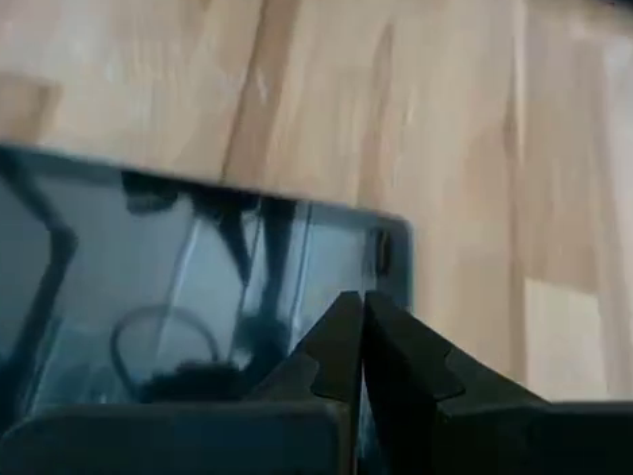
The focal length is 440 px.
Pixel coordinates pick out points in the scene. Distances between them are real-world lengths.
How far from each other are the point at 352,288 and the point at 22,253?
12.8 cm

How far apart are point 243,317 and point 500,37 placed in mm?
246

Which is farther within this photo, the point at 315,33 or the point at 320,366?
the point at 315,33

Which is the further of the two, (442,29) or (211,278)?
(442,29)

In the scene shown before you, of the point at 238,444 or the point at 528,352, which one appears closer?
the point at 238,444

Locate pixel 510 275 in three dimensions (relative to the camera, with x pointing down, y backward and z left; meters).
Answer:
(0.019, -0.219, -0.098)

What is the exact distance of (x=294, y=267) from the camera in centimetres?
18.7

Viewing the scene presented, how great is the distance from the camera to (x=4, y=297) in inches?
6.01

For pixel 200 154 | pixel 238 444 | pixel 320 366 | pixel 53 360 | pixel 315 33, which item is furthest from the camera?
pixel 315 33

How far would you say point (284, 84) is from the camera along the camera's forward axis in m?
0.221

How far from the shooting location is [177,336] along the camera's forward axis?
16.5 cm

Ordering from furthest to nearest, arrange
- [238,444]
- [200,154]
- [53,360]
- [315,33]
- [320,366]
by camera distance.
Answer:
[315,33] > [200,154] > [53,360] > [320,366] > [238,444]

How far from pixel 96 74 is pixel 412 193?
0.510ft

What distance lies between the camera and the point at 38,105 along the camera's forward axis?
0.593 feet

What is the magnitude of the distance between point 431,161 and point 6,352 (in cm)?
20.1

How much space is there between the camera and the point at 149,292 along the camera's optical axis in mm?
168

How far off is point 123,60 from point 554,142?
0.241 meters

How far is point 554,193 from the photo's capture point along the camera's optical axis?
0.248 m

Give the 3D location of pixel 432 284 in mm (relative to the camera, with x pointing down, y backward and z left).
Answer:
(22, -204, -54)

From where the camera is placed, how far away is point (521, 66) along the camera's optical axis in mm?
279

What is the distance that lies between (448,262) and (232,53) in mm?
148

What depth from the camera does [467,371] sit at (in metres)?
0.065

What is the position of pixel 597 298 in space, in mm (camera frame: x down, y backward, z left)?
(33, -229, -149)
